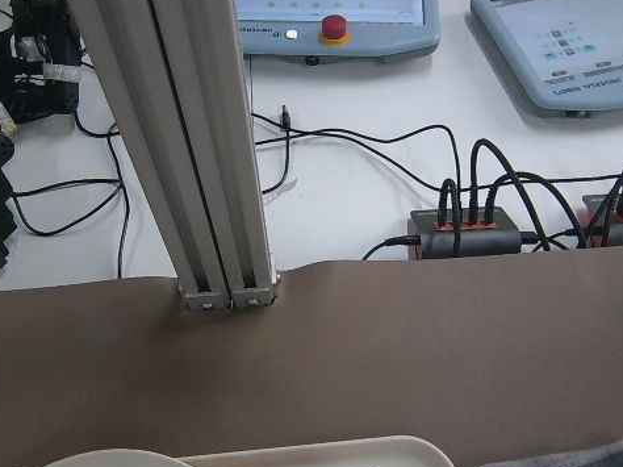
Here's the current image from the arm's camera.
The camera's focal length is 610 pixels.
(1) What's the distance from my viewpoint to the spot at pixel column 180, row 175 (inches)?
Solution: That's 12.7 inches.
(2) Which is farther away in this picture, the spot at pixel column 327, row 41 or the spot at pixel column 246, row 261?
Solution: The spot at pixel column 327, row 41, by depth.
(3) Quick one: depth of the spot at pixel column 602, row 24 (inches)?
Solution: Its depth is about 28.9 inches.
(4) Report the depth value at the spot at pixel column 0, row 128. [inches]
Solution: 25.1 inches or so.
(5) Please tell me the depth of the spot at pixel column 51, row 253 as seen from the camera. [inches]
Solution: Close to 23.7 inches.
